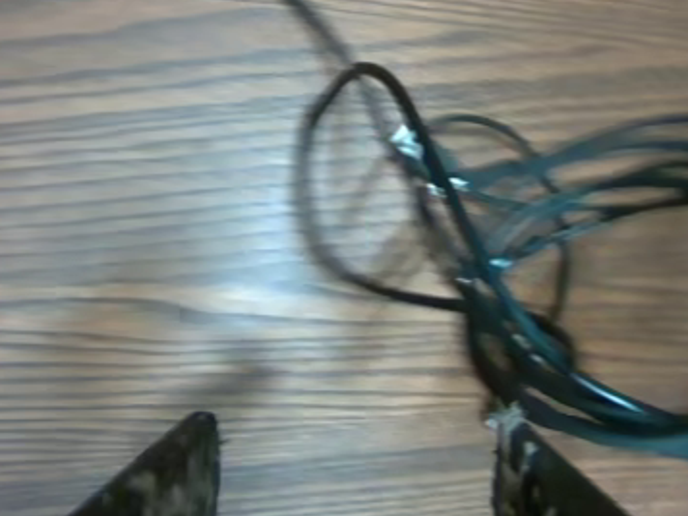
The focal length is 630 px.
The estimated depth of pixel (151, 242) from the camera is 25.3 centimeters.
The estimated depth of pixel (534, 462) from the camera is 7.8 centimeters.
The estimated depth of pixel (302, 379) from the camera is 26.7 centimeters.
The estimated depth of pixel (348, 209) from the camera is 27.4 centimeters.
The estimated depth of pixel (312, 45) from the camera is 27.3 centimeters.
